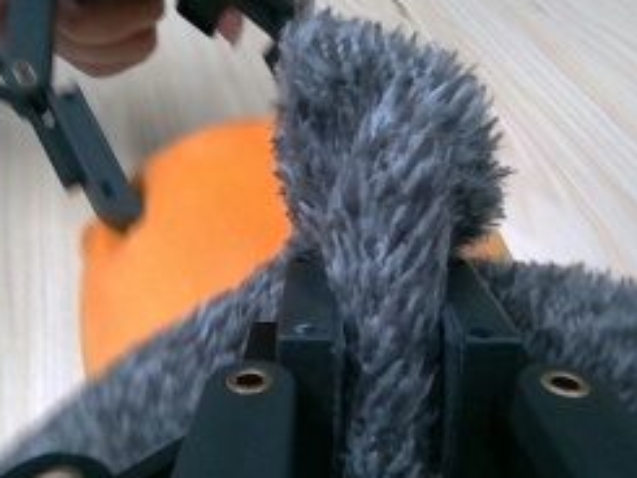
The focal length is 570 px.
Query: What's the z-distance of the surface at (261, 393) from the camera, in millimetres?
Result: 65 mm
Query: If I'm looking through this camera, how far away is the surface at (373, 310), in millimetres?
Result: 78 mm
Query: Work out how far the surface at (321, 55) is from the camera's viewpoint. Measure in millimetres.
Result: 87 mm
Query: From the camera's point of view, which is nearer: the surface at (547, 193) or the surface at (334, 120)?
Result: the surface at (334, 120)
Query: In this picture, how far from the camera is the surface at (401, 305), in millimetres?
Result: 77 mm
